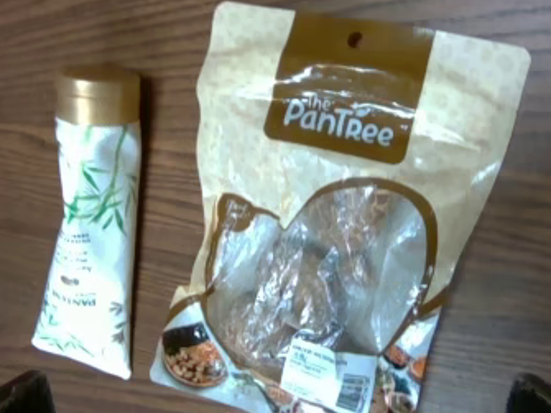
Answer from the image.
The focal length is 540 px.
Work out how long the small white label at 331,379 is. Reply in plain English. The true length of the small white label at 331,379, not its pixel size, is 0.047 meters.
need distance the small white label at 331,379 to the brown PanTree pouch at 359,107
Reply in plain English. The straight-line distance between the small white label at 331,379 and the brown PanTree pouch at 359,107 is 0.143 meters.
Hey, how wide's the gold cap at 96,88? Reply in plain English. To grasp the gold cap at 96,88, the gripper must open about 0.044 meters.
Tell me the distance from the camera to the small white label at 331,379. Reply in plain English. The small white label at 331,379 sits 0.284 meters from the camera.
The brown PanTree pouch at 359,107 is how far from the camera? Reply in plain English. The depth at the brown PanTree pouch at 359,107 is 0.256 meters.
